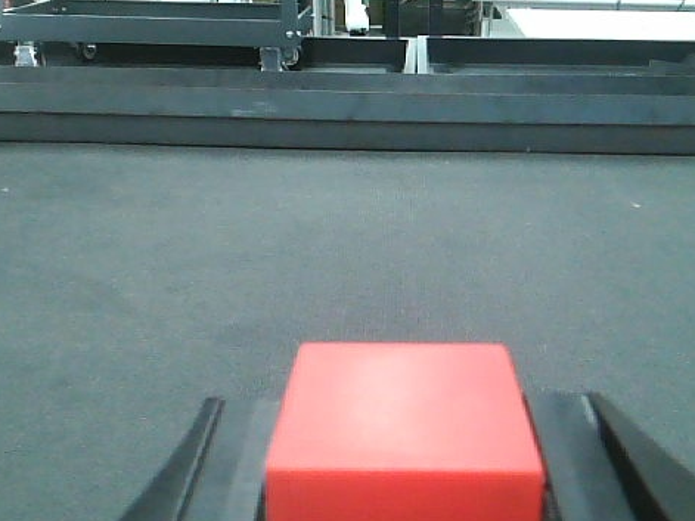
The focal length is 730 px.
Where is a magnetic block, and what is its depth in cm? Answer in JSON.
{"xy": [403, 484], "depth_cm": 8.7}
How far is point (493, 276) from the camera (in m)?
0.66
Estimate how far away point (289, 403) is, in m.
0.10
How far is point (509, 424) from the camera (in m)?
0.10
